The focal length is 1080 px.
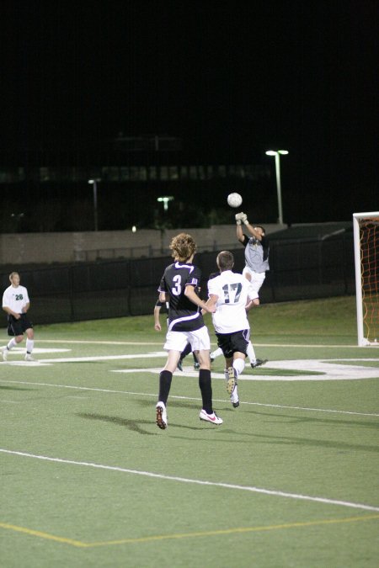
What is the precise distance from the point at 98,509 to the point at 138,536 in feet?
3.00

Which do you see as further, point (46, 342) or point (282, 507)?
point (46, 342)

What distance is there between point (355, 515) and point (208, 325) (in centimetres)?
2799

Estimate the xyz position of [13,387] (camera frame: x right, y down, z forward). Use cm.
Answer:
(-275, 162, 1686)

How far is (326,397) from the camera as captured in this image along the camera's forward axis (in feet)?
47.7

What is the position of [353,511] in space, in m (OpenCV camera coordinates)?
(1.14, 1.58, 7.47)

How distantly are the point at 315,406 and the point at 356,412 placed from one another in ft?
2.59

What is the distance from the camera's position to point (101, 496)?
820 cm

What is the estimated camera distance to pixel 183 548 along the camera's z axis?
21.5 ft

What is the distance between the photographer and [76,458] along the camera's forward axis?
10.1 metres

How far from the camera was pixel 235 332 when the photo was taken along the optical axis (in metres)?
13.0

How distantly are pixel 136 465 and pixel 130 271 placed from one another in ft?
105

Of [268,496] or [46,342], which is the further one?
[46,342]

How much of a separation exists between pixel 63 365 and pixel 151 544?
14279mm

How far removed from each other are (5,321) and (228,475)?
3466 cm

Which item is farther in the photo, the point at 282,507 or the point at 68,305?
the point at 68,305

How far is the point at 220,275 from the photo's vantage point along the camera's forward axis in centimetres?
1289

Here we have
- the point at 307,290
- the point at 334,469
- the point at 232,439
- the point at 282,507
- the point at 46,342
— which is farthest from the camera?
the point at 307,290

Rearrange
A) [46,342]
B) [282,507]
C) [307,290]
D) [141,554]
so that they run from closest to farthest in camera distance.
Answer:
[141,554], [282,507], [46,342], [307,290]

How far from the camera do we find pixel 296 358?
21.1 meters

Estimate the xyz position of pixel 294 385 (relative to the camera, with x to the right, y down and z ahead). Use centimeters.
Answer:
(157, 153, 1612)

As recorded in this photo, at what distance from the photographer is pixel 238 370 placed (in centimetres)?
1280

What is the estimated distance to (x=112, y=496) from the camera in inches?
323
